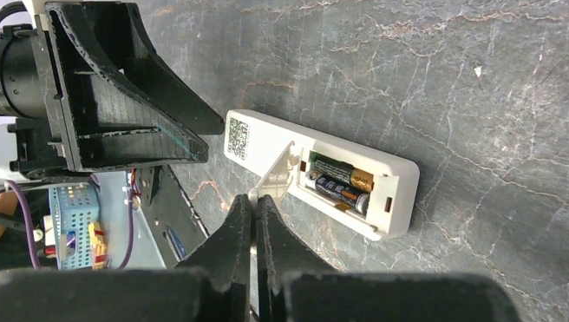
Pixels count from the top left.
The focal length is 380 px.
Please tell me the depth of the spot at pixel (101, 168) as seen from the camera. Use meters. Round it. Format: JSON
Answer:
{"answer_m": 0.23}
between the spot at pixel (151, 7) and the spot at pixel (376, 246) which is further from camera
Format: JSON
Answer:
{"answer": "spot at pixel (151, 7)"}
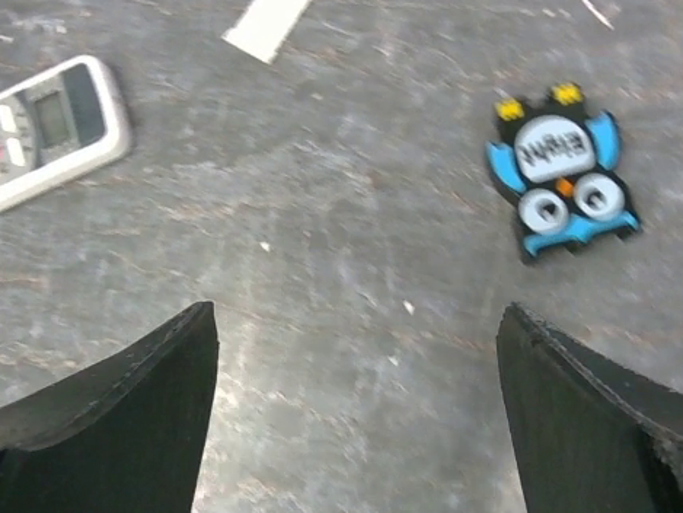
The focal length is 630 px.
Please tell me the depth of the spot at pixel (581, 502) as seen from the camera. Use meters. Round it. Format: JSON
Answer:
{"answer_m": 0.09}
